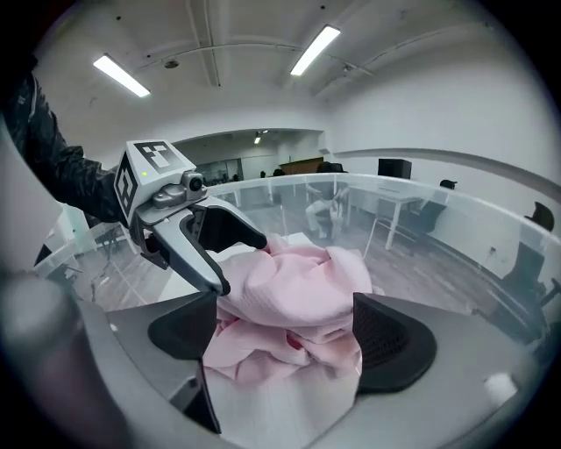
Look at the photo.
Which one is more in the foreground, point (317,179) or point (242,237)?
a: point (317,179) b: point (242,237)

b: point (242,237)

Which one is more in the foreground, point (206,200) or point (188,126)?
a: point (206,200) b: point (188,126)

a: point (206,200)

Which one is more in the foreground, point (330,130) or point (278,201)?
a: point (330,130) b: point (278,201)

b: point (278,201)

Depth to point (323,147), please.
a: 837.4 centimetres b: 1311.5 centimetres c: 534.6 centimetres d: 341.4 centimetres

d: 341.4 centimetres

How far apart, point to point, are point (278,201) and point (323,147)?
a: 408.6 centimetres b: 258.0 centimetres

a: 408.6 centimetres

